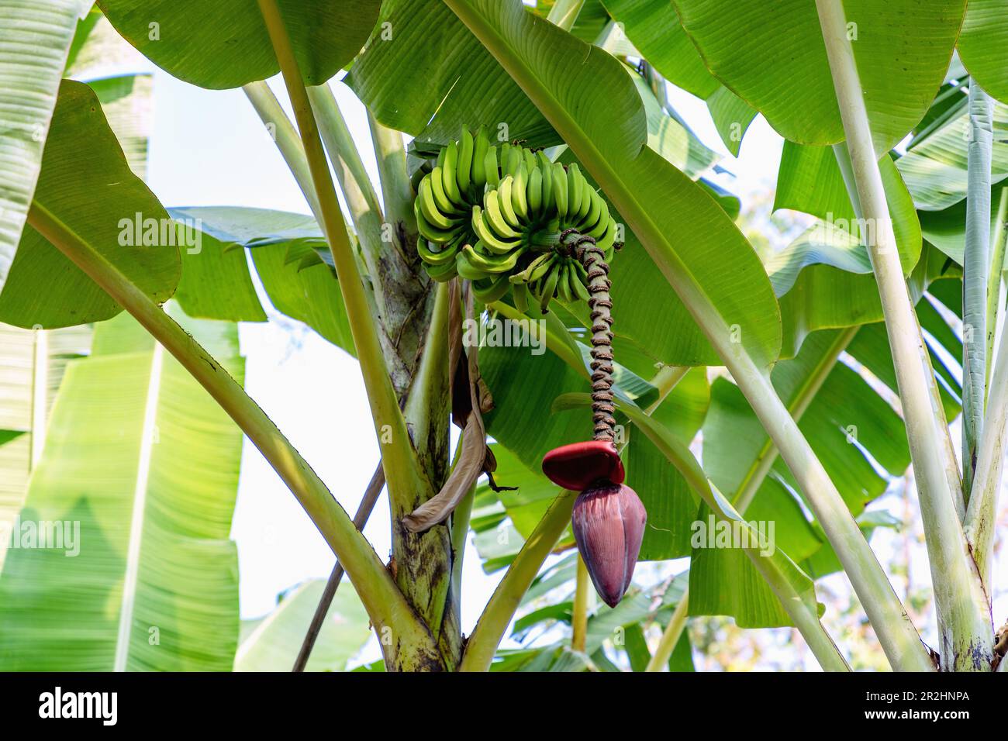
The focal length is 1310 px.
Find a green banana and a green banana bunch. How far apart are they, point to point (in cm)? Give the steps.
Green banana: at (464, 161), depth ≈ 282.1 cm
Green banana bunch: at (507, 221), depth ≈ 260.3 cm
Gap in the image plane ≈ 17.8 cm
Depth gap = 282.1 - 260.3 = 21.8 cm
Total distance = √(gap in the image plane² + depth gap²) = √(17.8² + 21.8²) = 28.1 cm
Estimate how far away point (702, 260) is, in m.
3.089
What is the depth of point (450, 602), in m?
2.930
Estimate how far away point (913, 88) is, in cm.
301.4
